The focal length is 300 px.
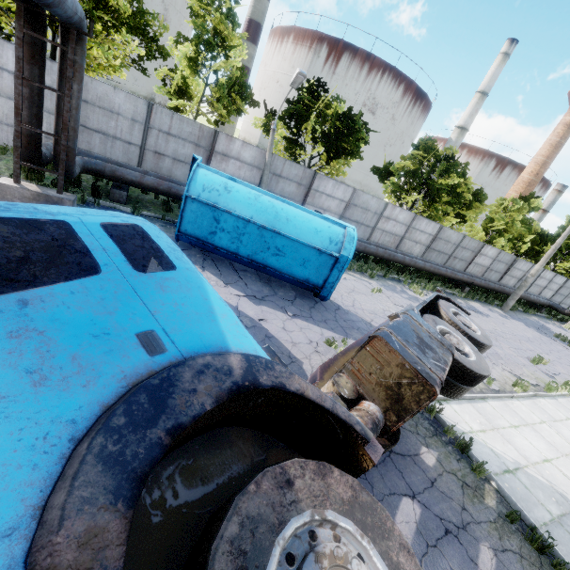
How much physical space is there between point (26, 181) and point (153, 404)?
12.4 meters

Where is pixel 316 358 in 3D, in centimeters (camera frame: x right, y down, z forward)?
(82, 192, 780)

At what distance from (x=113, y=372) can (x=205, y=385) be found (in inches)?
17.9

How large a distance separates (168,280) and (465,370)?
4148 mm

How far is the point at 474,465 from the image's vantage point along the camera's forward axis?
6312 mm

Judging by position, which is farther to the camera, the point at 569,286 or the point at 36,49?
the point at 569,286

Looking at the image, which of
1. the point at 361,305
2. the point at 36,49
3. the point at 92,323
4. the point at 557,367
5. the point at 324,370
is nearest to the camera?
the point at 92,323

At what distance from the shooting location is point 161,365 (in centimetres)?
165

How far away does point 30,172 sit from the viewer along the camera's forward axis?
1068 cm

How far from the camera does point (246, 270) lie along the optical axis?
10872 mm

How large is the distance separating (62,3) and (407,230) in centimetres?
2073

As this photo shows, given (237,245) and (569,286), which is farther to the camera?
(569,286)

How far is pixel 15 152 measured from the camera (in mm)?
8205

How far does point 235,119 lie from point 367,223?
5966 cm

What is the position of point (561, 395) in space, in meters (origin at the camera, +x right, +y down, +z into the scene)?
(11.27, 4.52, 12.19)

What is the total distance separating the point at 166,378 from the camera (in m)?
1.54

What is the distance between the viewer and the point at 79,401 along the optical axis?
131 cm

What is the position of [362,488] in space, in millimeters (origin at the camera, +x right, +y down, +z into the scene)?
(468, 1229, 1798)

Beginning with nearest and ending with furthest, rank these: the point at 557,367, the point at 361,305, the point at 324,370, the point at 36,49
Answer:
the point at 324,370
the point at 36,49
the point at 361,305
the point at 557,367

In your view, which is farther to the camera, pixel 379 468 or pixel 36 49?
pixel 36 49

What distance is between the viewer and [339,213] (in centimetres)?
1905

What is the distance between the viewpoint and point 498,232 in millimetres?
29217

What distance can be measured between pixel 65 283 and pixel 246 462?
1568 millimetres
